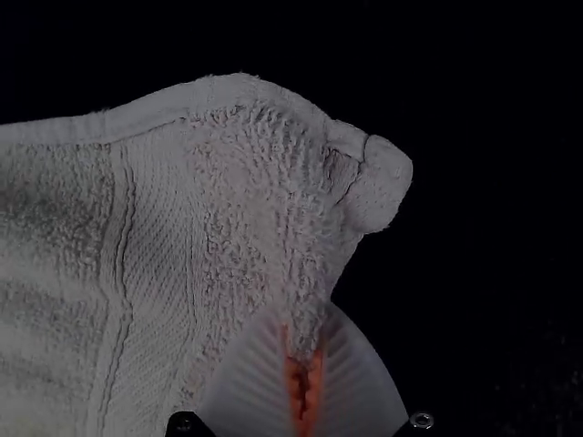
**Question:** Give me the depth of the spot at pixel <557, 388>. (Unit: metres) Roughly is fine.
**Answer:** 0.14 metres

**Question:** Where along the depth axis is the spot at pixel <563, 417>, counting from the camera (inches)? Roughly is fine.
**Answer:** 5 inches

